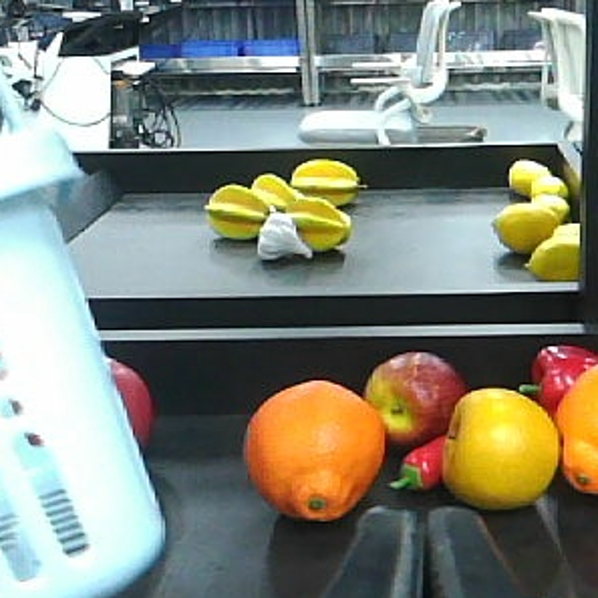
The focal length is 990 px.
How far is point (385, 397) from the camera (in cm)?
75.2
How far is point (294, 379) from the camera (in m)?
0.84
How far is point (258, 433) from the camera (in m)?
0.67
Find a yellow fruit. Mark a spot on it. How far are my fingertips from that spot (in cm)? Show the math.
Where the fingertips would meet: pixel (419, 587), depth ≈ 12.0 cm
Yellow fruit: pixel (504, 445), depth ≈ 65.9 cm
Forward = object depth - fingertip depth = 65.9 - 12.0 = 53.9 cm
Right of the fingertips ≈ 5.7 cm
Down from the fingertips ≈ 4.1 cm
Distance = √(forward² + right² + down²) = √(53.9² + 5.7² + 4.1²) = 54.4 cm
